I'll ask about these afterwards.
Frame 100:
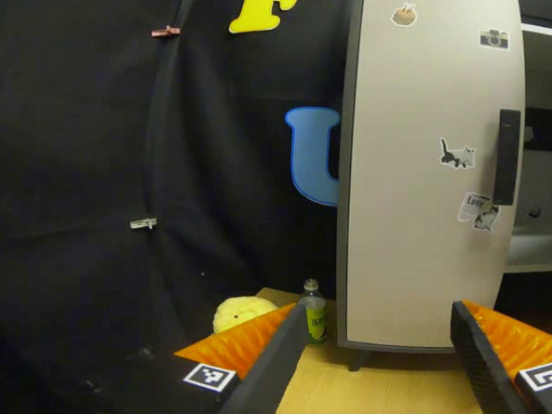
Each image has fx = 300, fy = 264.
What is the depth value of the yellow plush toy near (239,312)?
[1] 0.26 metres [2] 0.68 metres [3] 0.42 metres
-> 2
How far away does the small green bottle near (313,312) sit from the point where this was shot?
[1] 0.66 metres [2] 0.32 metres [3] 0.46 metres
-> 1
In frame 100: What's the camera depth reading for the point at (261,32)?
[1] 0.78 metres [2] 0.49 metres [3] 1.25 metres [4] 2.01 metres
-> 1
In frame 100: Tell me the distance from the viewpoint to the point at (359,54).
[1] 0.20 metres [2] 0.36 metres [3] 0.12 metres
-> 2
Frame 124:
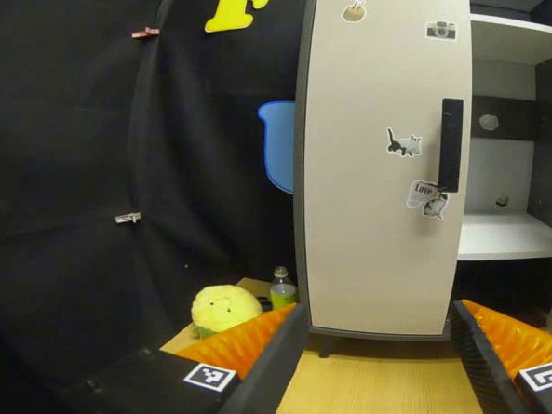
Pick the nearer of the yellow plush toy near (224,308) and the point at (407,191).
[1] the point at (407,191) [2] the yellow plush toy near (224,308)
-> 1
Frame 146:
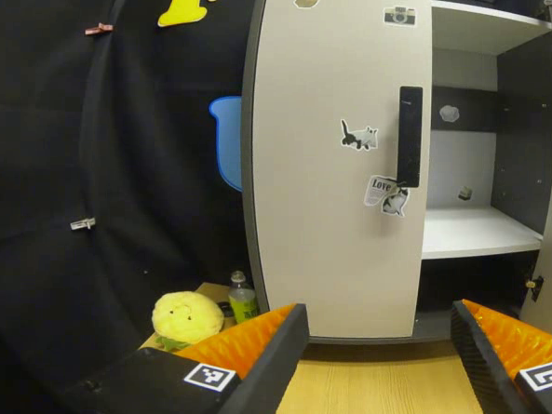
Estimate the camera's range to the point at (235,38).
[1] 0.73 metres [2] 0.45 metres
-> 1
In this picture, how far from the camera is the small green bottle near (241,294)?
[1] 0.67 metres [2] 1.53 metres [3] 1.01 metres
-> 1
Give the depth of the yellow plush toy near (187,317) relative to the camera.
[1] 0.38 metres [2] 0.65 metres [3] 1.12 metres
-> 2
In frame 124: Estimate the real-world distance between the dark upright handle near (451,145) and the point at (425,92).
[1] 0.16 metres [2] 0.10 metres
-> 2
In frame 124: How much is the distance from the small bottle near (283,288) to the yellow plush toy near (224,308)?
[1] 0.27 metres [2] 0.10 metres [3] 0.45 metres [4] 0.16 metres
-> 4
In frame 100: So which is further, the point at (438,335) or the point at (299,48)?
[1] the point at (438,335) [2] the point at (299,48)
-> 2
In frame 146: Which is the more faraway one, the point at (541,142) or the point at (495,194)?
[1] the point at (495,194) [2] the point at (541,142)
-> 1
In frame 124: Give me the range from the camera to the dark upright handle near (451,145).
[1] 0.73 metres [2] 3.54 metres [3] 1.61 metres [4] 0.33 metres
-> 4
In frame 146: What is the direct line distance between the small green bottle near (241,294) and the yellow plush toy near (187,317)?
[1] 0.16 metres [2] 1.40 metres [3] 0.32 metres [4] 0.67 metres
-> 1
